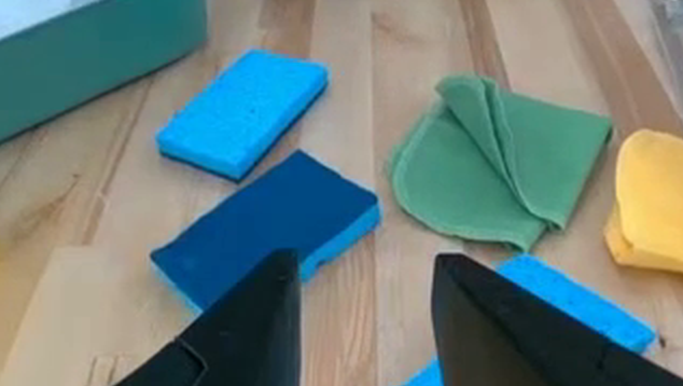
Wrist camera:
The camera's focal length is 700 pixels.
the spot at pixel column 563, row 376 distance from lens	0.068 metres
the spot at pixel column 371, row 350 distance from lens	0.313 metres
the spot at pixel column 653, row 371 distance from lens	0.069 metres
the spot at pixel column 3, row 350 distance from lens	0.330 metres
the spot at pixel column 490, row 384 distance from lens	0.083 metres
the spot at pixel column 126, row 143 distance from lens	0.440 metres
